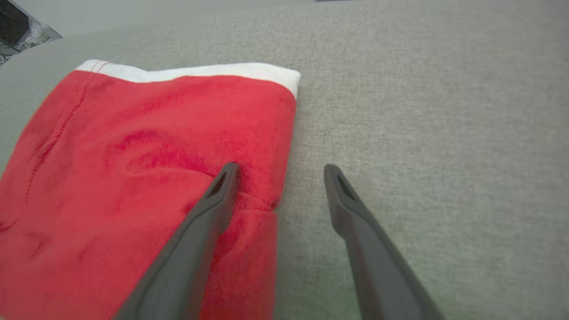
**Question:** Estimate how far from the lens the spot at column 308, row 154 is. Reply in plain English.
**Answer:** The depth is 13.2 centimeters.

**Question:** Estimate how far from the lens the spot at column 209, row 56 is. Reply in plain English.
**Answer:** The depth is 19.7 centimeters.

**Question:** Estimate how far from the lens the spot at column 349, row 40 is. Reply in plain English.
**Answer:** The depth is 17.3 centimeters.

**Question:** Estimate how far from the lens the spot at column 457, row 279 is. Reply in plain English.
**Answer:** The depth is 9.4 centimeters.

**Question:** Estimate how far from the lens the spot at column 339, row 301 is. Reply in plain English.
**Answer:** The depth is 9.9 centimeters.

